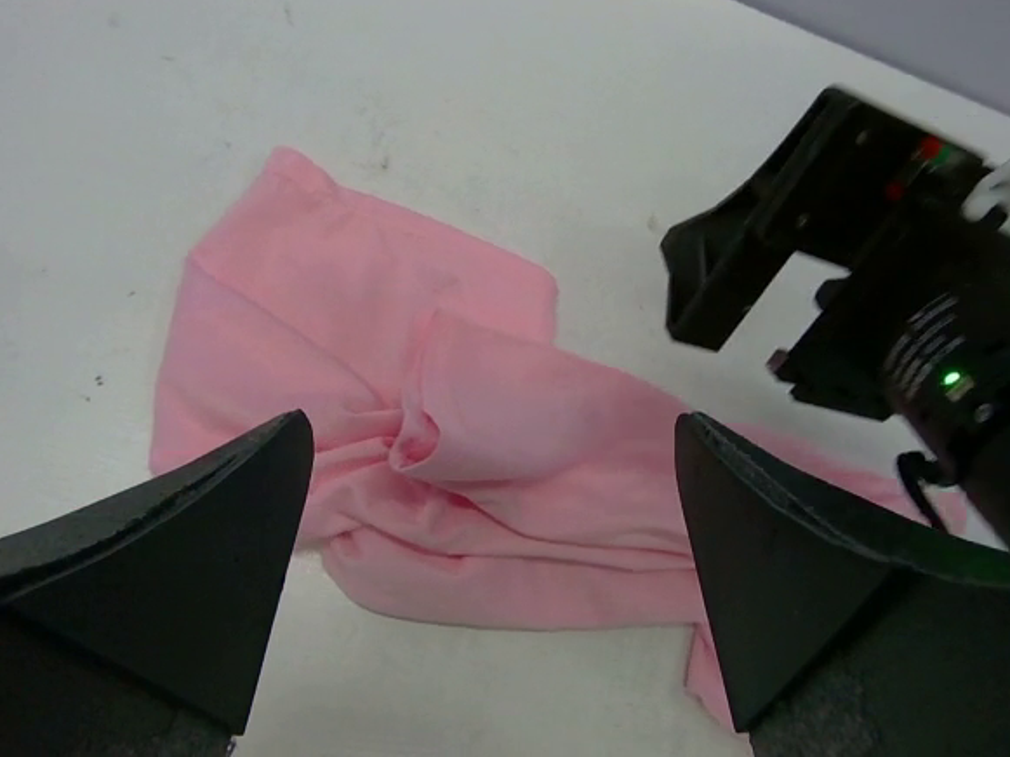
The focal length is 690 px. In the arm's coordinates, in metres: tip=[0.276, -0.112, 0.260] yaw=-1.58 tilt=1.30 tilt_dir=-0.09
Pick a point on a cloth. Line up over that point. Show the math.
Cloth: at (492, 488)
Where the gripper would land: (381, 547)
Gap right in the picture ~ 0.060 m
Gap up in the picture ~ 0.036 m
Picture right, in the arm's axes = (cos(yaw), sin(yaw)) = (cos(-1.58), sin(-1.58)) = (-0.009, -1.000)
Picture up, in the arm's axes = (-sin(yaw), cos(yaw)) = (1.000, -0.009)
Move = gap right * picture right + gap up * picture up = 0.060 * (-0.009, -1.000) + 0.036 * (1.000, -0.009) = (0.035, -0.060) m
Target = tip + move = (0.276, -0.112) + (0.035, -0.060) = (0.311, -0.172) m
Length of the move = sqrt(0.035**2 + (-0.060)**2) = 0.069 m
Lined up before moving (within 0.02 m)? 0.069 >= 0.02, so no
